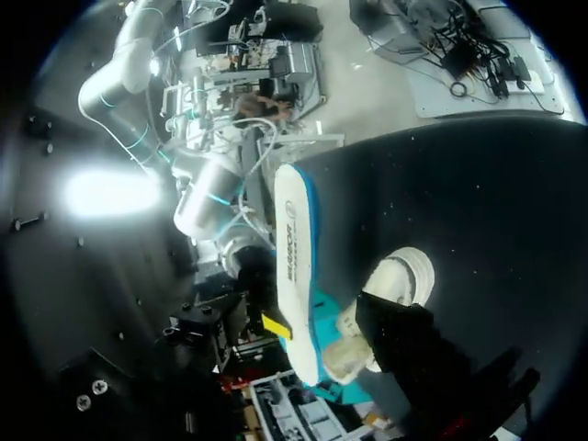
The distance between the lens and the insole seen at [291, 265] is 6.0 inches.
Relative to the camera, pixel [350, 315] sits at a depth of 9.9 inches.
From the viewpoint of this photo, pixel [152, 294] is 123.6 inches away.
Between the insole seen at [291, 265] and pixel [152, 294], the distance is 182.0 inches.
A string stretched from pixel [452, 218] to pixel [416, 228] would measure 2.2 inches.
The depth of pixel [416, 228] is 8.5 inches.
